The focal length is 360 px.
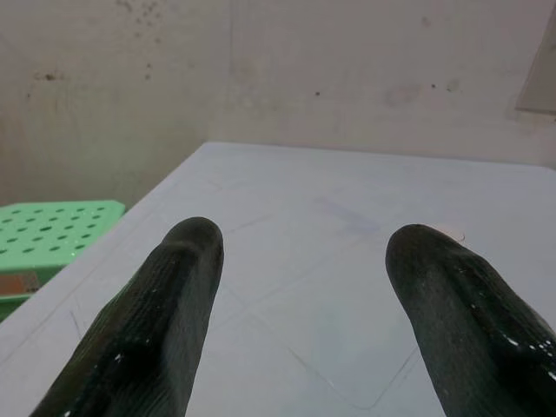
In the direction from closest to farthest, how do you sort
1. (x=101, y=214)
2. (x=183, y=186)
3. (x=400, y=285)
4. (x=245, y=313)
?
(x=400, y=285), (x=245, y=313), (x=183, y=186), (x=101, y=214)

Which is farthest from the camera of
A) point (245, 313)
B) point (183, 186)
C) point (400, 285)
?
point (183, 186)

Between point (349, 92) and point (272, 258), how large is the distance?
1.972ft

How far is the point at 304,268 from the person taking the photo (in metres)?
0.321

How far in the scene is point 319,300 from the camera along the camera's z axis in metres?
0.278

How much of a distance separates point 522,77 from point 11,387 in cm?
102.0

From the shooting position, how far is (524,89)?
0.810m

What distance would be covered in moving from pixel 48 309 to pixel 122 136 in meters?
0.673

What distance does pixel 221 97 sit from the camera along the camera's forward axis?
2.655ft

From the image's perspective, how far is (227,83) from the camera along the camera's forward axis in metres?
0.801

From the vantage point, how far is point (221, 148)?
788 mm

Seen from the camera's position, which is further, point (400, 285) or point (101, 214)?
point (101, 214)

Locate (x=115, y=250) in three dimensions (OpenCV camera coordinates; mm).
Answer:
(-156, 40, 331)

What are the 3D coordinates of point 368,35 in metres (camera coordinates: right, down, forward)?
(0.201, -0.393, 0.790)

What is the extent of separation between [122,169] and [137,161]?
4.6 centimetres

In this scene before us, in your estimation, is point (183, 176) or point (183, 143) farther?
point (183, 143)

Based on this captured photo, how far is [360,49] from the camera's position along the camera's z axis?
0.795 m

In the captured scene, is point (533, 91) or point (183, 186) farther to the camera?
point (533, 91)

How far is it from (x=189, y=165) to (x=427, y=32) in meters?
0.617

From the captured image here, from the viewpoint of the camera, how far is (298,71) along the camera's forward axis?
2.622ft

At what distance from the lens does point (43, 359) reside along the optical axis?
208mm

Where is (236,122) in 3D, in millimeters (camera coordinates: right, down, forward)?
(-104, -202, 828)

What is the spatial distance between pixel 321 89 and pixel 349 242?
0.536 meters
